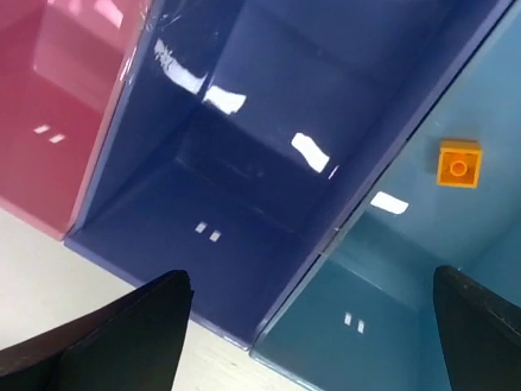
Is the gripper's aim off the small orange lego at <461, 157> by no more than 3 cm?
no
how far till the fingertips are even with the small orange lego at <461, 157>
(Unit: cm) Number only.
5.5
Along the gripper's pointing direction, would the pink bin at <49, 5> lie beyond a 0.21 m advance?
no
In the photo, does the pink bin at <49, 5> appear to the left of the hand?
yes
